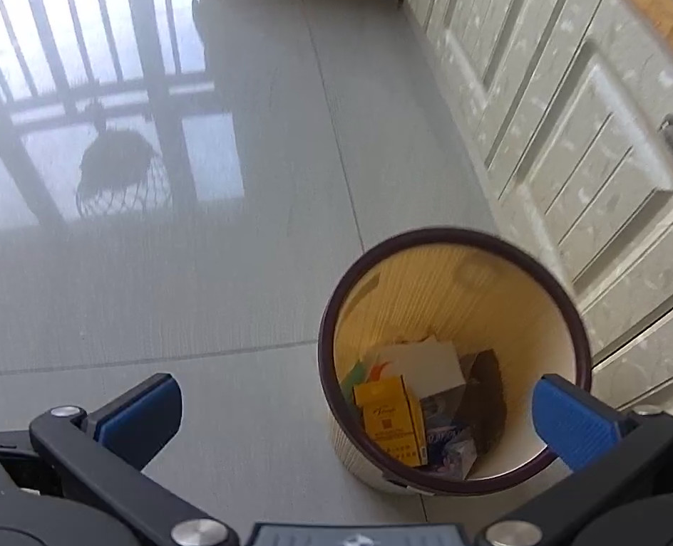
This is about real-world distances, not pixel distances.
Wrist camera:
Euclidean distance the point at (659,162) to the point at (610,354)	22 cm.
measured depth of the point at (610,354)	53 cm.
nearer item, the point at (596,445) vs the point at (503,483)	The point at (596,445).
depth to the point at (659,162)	42 cm.
